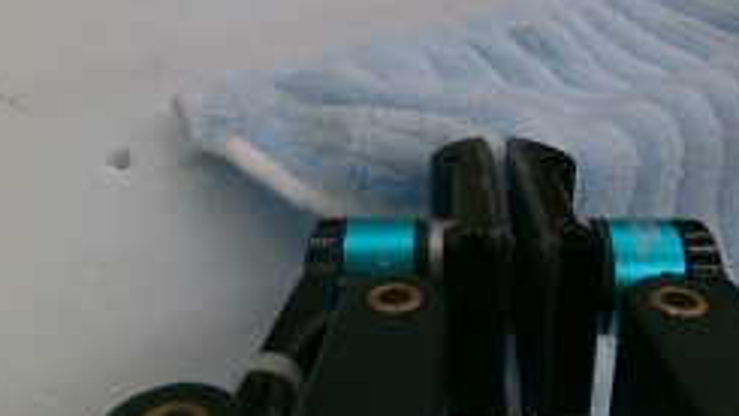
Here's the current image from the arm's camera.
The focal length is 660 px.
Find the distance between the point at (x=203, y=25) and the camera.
19.9 cm from the camera.
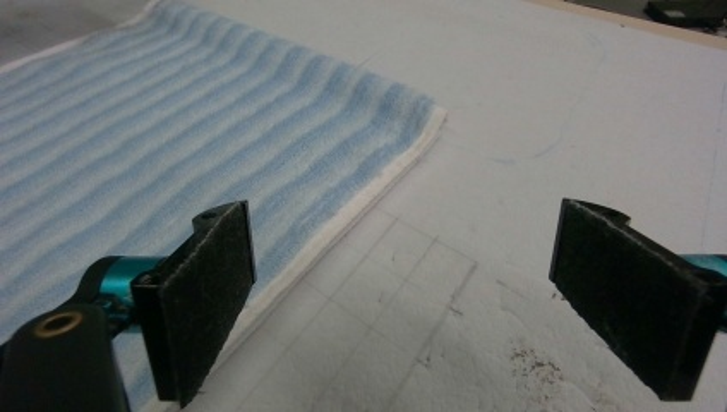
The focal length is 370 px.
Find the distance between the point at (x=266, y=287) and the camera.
14.6 cm from the camera.
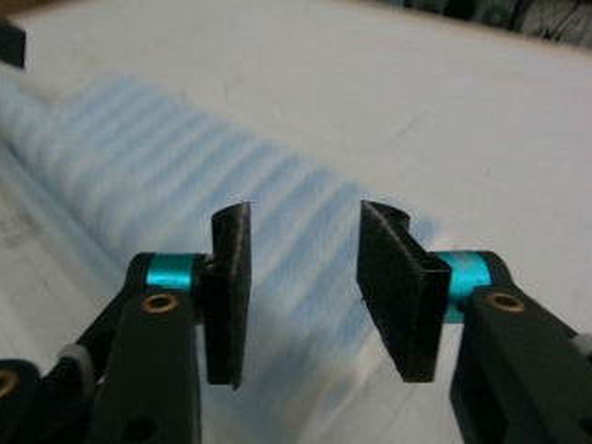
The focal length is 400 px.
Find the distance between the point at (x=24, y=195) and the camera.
22.3 cm from the camera.
